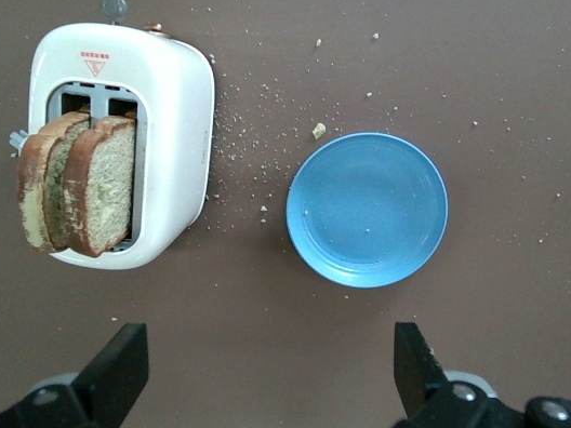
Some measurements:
true width of the blue plate near (366, 206) (mm): 196
the toaster near (114, 68) distance from viewpoint (mm): 350
the toaster near (114, 68) → the blue plate near (366, 206) length (mm): 327
